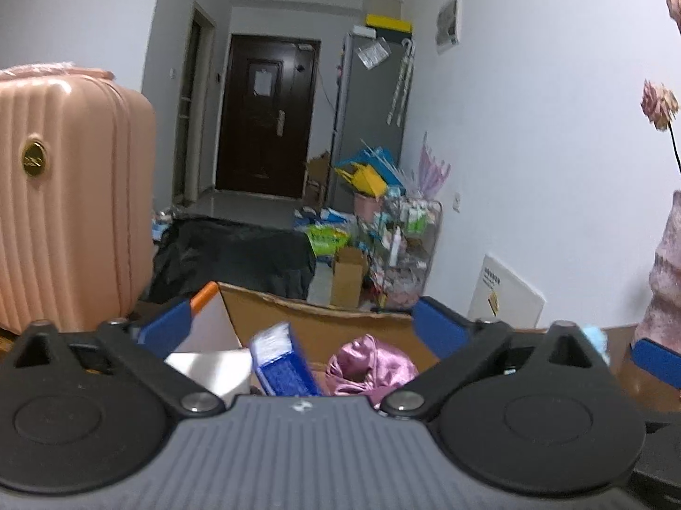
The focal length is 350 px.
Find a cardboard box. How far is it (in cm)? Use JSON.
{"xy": [343, 322], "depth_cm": 27.9}
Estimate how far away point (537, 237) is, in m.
0.93
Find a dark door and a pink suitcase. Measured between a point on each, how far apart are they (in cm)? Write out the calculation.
Dark door: at (266, 116), depth ≈ 430.2 cm
Pink suitcase: at (34, 192), depth ≈ 19.2 cm
Difference in the image plane ≈ 125.4 cm
Depth difference = 430.2 - 19.2 = 411.0 cm
Distance = √(difference in the image plane² + depth difference²) = √(125.4² + 411.0²) = 429.7 cm
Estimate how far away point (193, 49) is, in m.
3.22
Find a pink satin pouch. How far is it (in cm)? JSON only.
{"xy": [371, 365], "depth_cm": 23.9}
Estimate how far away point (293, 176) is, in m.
4.50
